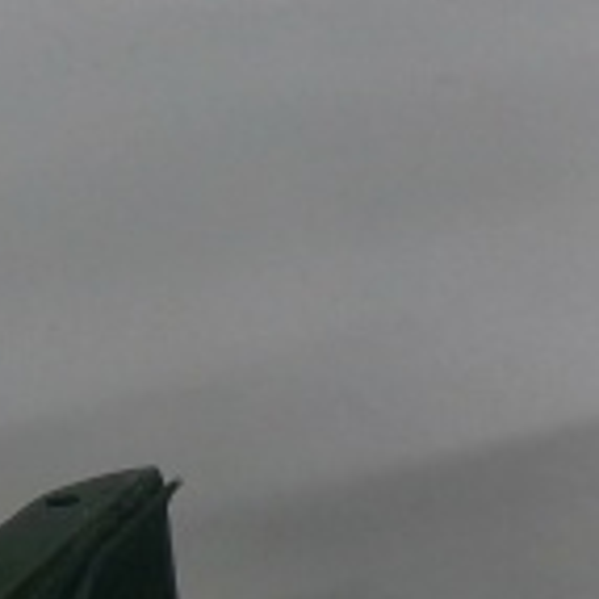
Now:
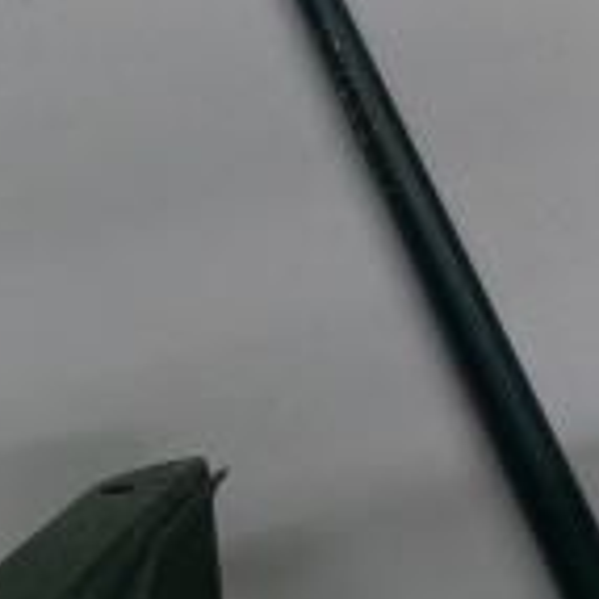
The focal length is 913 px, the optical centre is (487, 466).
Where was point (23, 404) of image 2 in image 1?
[424, 301]
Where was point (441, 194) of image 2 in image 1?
out of view
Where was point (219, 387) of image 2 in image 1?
[574, 294]
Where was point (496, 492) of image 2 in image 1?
out of view
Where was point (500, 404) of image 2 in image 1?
out of view
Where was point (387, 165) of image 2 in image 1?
out of view
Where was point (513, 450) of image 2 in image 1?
out of view
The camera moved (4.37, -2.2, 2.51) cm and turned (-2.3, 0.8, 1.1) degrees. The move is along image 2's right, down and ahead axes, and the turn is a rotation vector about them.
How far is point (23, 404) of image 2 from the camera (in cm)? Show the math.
Match in image 1: (424, 301)
Lens distortion: small
With the camera's turn undone = (424, 301) rotated by (2.3, -0.8, -1.1) degrees = (407, 264)
Shift in x = 407 - 23 = 384 px
Pixels from centre = 407 - 487 = -80 px
Depth = (focal length * move right - pixels from centre * move ahead) / shift = (913 * 4.37 - (-80) * 2.51) / 384 = (3989.81 - (-200.8)) / 384 = 4190.61 / 384 = 10.9 cm
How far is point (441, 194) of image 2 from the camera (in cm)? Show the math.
Match in image 1: out of view, so can't triangulate
Estimated depth ~ 11.7 cm
